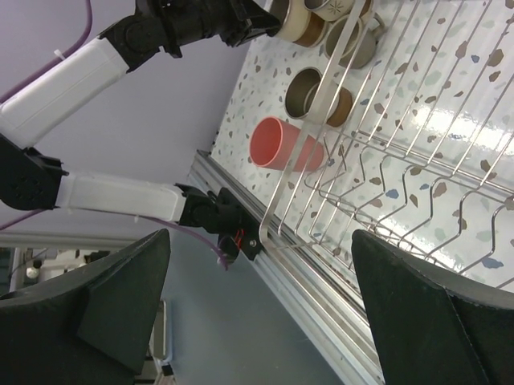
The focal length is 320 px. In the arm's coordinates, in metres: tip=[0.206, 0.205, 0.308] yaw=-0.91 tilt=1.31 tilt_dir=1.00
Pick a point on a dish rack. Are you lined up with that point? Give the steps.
Dish rack: pixel (416, 172)
Going straight down, the gripper lands at: (483, 262)
Error right in the image ≈ -0.055 m
Error up in the image ≈ 0.115 m
Image right, in the arm's axes = (cos(yaw), sin(yaw)) = (cos(-0.91), sin(-0.91)) = (0.614, -0.790)
Image up, in the arm's axes = (-sin(yaw), cos(yaw)) = (0.790, 0.614)
Move = error right * image right + error up * image up = -0.055 * (0.614, -0.790) + 0.115 * (0.790, 0.614) = (0.057, 0.114) m
Target = tip + move = (0.206, 0.205) + (0.057, 0.114) = (0.263, 0.319) m
Distance to move = sqrt(0.057^2 + 0.114^2) = 0.127 m
Lined up (within 0.02 m)? 0.127 >= 0.02, so no
